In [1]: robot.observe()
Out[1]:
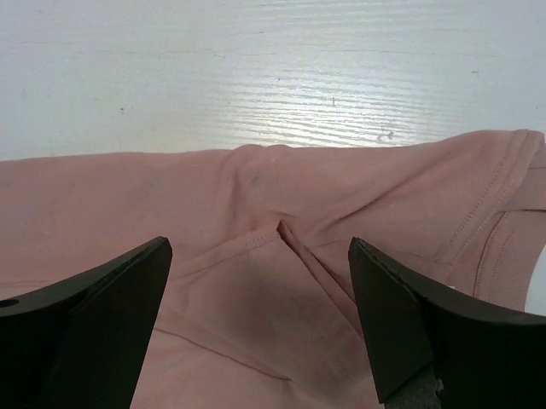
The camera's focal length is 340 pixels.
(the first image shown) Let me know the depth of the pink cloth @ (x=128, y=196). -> Approx. 24.4 centimeters
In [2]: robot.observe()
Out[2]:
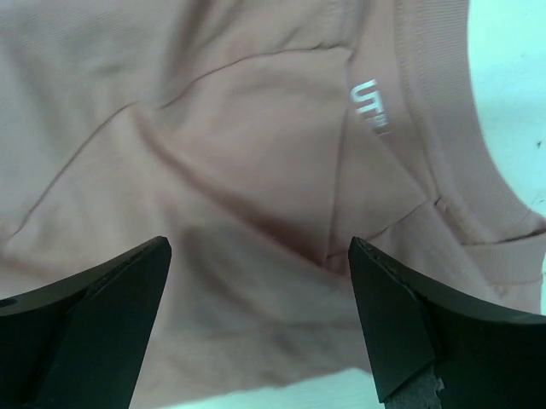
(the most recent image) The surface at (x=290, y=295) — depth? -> Approx. 17.7 centimeters
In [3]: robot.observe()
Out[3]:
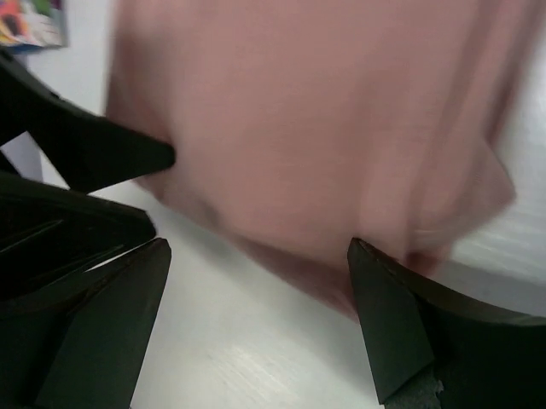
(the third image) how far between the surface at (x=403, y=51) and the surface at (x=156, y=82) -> Approx. 17.7 centimeters
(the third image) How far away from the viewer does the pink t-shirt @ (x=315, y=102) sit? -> Approx. 15.0 centimeters
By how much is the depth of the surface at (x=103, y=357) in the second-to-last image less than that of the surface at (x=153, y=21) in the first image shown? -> 13.9 centimeters
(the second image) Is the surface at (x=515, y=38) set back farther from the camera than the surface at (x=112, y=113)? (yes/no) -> No
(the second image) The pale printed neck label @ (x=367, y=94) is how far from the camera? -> Approx. 14.2 centimeters
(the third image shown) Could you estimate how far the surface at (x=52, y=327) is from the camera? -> Approx. 7.0 centimeters
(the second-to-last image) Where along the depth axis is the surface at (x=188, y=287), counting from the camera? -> Approx. 18.1 centimeters
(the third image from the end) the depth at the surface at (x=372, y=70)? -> Approx. 20.2 centimeters
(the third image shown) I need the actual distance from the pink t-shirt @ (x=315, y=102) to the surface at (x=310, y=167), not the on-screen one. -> Approx. 2.9 centimeters
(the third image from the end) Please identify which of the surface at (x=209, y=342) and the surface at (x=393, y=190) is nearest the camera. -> The surface at (x=393, y=190)
